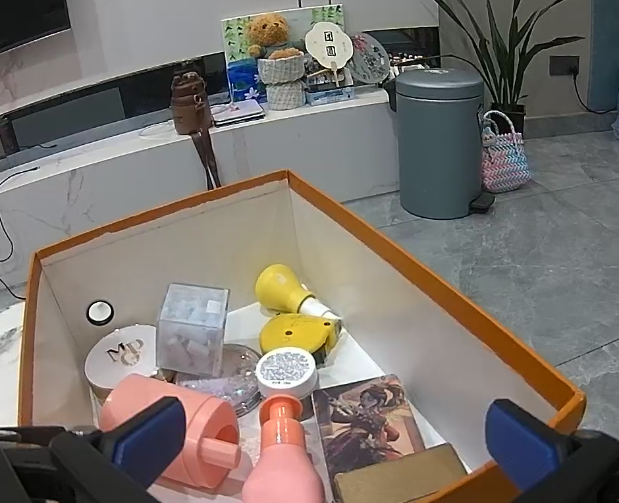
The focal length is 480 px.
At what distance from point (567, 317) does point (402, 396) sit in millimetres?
829

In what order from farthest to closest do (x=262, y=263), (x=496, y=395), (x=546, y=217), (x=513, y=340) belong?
(x=546, y=217) → (x=262, y=263) → (x=496, y=395) → (x=513, y=340)

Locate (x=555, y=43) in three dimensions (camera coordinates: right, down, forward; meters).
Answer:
(0.694, -0.614, 1.213)

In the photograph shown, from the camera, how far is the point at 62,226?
4.394 ft

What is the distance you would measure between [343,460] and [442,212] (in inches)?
47.07

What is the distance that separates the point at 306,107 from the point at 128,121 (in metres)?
0.59

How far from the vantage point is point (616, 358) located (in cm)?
83.0

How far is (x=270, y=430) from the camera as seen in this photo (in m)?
0.28

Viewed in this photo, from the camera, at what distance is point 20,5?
1.14 m

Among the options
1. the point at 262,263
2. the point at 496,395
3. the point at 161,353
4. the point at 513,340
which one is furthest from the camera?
the point at 262,263

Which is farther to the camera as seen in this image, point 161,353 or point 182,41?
point 182,41

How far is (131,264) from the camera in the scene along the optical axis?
0.37 metres

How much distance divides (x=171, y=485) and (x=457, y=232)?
1164 millimetres

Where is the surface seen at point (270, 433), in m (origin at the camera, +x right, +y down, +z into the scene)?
(-0.023, 0.104, 0.272)

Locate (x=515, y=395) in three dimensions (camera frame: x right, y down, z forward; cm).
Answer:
(9.3, 6.4, 20.4)

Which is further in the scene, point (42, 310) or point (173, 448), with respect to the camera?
point (42, 310)

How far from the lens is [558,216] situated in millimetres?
1323

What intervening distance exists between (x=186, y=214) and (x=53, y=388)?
0.557 ft

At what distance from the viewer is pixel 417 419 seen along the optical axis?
0.30 meters

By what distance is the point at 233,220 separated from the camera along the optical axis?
39.6cm

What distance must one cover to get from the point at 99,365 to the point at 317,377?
170 millimetres

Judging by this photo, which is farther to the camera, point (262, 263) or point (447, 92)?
point (447, 92)

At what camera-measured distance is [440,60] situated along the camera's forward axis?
164.5 cm
